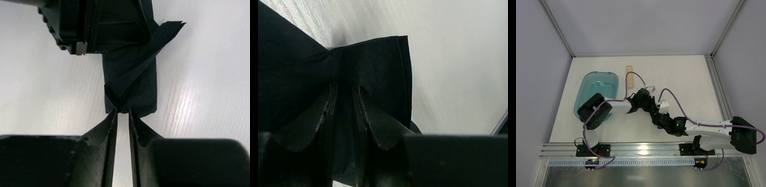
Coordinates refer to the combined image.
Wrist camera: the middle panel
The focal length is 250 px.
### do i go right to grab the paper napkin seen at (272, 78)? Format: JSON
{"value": false}

